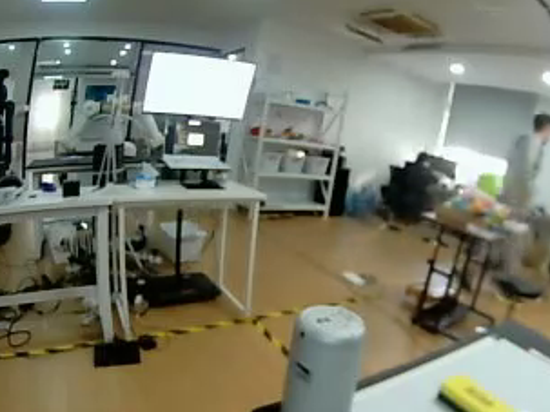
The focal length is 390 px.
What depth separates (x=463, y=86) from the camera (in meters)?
5.067

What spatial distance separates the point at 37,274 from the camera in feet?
8.126

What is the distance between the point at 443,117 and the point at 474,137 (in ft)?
2.958

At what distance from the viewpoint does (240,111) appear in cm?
229.1

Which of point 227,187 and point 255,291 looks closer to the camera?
point 227,187

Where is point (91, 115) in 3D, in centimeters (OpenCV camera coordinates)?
(-134.6, -71.1, 254.7)

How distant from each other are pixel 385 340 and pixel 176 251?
4.781 feet

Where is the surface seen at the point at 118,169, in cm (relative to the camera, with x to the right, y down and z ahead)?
(-118.0, -31.5, 274.7)

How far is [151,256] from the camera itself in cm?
281.5

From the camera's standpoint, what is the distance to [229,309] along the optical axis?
91.55 inches

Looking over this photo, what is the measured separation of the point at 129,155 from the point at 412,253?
307.3 centimetres

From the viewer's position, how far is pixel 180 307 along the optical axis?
2.265 metres

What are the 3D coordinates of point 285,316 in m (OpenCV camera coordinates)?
(0.060, 0.679, 2.304)

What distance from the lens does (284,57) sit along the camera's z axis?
487.5 centimetres

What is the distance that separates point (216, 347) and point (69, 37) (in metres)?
5.148

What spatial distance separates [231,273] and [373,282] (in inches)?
45.35

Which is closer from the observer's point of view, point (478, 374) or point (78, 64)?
point (478, 374)

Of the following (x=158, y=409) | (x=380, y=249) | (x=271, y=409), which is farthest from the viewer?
(x=380, y=249)

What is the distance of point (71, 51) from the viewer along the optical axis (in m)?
4.825

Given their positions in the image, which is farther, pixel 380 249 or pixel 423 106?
pixel 423 106

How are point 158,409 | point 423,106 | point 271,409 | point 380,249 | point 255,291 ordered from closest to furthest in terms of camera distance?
point 271,409 < point 158,409 < point 255,291 < point 380,249 < point 423,106

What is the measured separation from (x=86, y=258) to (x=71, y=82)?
3.257m

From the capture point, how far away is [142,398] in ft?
4.675
